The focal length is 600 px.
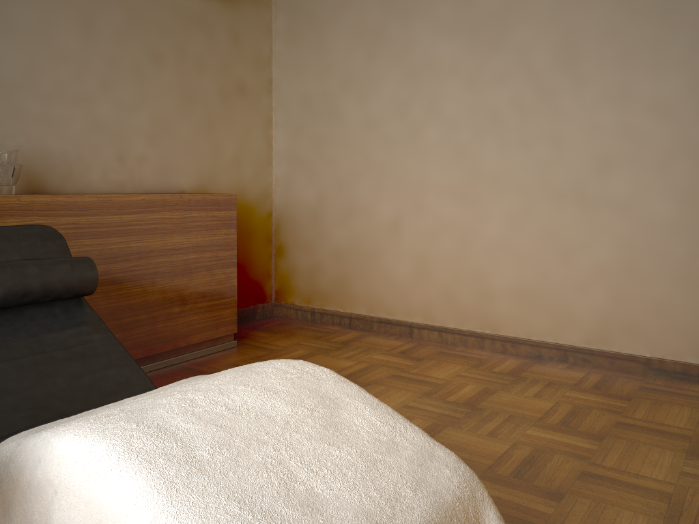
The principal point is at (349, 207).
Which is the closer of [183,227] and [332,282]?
[183,227]

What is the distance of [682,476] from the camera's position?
1.94m

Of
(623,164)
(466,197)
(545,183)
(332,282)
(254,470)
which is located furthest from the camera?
(332,282)

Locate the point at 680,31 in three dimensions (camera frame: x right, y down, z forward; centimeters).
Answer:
(157, -84, 286)

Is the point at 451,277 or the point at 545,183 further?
the point at 451,277

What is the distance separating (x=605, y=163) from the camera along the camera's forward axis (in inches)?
121

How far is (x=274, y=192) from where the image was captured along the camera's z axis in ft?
14.4

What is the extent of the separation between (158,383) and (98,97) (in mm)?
1551

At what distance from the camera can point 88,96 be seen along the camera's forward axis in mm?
3206

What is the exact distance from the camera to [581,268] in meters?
3.16

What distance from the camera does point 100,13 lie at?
10.7ft

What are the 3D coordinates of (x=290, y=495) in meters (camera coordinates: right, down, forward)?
(-0.10, 0.47, 0.97)

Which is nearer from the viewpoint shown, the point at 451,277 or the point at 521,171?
the point at 521,171

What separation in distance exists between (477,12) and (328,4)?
109 cm

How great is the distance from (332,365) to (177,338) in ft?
2.70

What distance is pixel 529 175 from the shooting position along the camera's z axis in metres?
3.30

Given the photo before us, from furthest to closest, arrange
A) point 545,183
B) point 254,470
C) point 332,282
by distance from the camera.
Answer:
point 332,282, point 545,183, point 254,470

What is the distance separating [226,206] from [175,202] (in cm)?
35

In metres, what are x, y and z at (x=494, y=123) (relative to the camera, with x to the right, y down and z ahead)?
(0.82, -0.48, 3.41)

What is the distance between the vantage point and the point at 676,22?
9.44 ft

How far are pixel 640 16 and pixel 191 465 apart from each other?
2941 millimetres

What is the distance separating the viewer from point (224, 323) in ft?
11.3

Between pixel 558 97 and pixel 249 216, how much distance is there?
2162 millimetres
